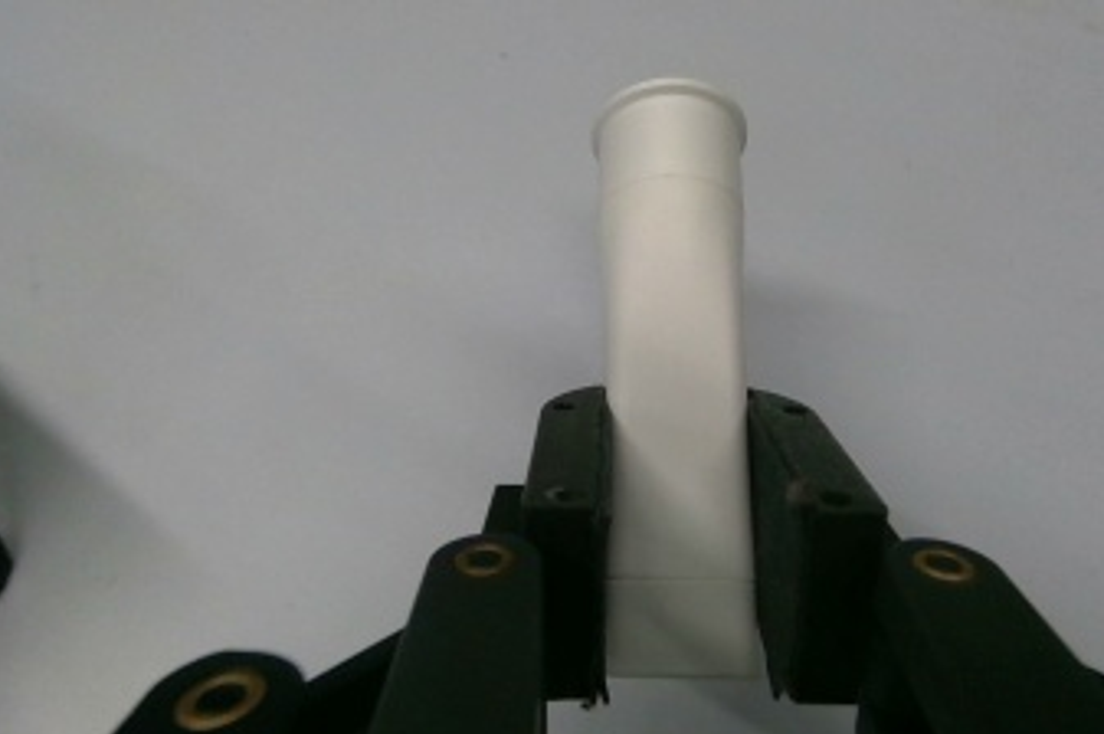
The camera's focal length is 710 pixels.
**Question:** Would you mind estimating how wide the white cylindrical tube at <673, 129> is?
**Answer:** 1.9 cm, roughly.

